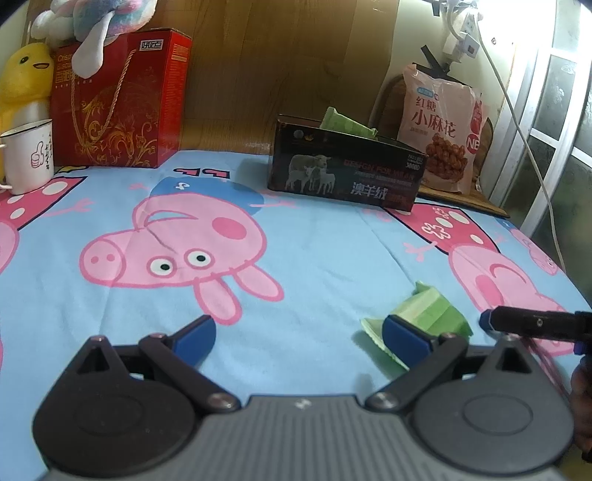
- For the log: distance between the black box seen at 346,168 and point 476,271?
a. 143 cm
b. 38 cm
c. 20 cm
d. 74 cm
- c
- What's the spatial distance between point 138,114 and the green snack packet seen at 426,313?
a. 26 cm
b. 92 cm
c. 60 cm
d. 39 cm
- d
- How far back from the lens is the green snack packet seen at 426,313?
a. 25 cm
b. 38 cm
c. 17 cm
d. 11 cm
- c
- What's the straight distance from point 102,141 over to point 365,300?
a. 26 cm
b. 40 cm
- b
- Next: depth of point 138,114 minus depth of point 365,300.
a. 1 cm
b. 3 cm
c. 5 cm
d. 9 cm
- d
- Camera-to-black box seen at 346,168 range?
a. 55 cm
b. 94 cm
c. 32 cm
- c
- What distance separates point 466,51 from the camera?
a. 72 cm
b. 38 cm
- b
